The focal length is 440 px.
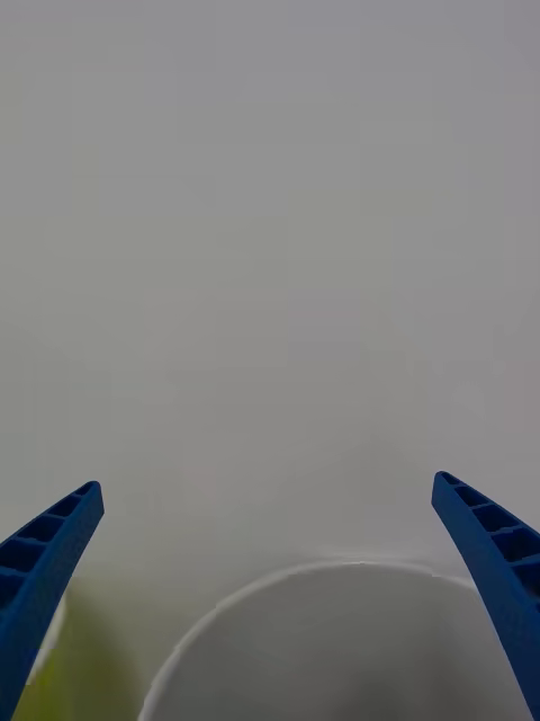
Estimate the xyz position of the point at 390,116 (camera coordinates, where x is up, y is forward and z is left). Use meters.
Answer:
(0.137, 0.245, -0.068)

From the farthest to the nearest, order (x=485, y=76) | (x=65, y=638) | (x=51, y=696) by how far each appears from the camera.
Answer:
1. (x=65, y=638)
2. (x=51, y=696)
3. (x=485, y=76)

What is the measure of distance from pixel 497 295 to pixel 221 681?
10.59 inches

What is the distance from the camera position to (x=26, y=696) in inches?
8.99

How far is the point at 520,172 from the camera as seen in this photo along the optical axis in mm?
235

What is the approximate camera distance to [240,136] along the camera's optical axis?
0.266 meters

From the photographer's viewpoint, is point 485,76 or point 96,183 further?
point 96,183

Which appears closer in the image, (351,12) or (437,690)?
(351,12)

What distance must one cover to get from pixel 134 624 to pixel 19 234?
307mm

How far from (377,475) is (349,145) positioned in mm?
200

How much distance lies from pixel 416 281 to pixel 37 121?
0.889 ft

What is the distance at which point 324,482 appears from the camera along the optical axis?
0.289 m

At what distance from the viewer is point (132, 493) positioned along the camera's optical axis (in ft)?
1.062

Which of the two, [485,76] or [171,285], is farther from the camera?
[171,285]

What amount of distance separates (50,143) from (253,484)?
0.269 metres

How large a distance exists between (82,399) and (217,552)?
0.148m

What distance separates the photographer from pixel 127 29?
27.4 cm

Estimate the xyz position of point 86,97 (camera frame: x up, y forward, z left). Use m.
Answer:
(0.172, 0.285, 0.119)

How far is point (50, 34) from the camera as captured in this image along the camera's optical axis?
0.941ft

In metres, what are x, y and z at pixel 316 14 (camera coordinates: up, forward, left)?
(0.195, 0.246, -0.027)

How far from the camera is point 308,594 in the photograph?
0.931 ft

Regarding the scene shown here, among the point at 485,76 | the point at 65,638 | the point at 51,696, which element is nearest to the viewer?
the point at 485,76

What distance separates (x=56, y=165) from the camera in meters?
0.297
